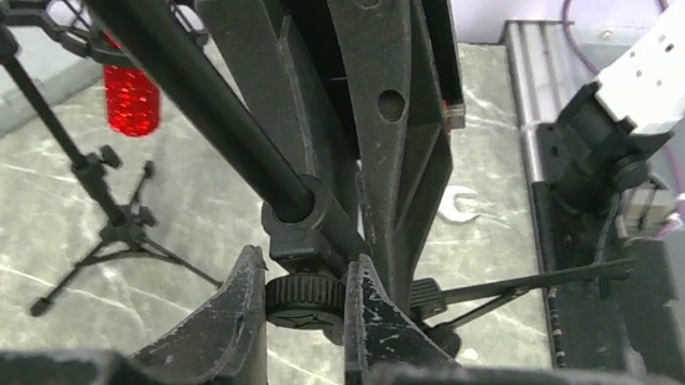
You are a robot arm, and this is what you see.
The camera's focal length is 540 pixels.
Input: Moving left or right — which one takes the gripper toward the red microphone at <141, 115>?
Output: left
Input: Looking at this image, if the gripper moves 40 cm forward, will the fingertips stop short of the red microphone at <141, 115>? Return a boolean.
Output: false
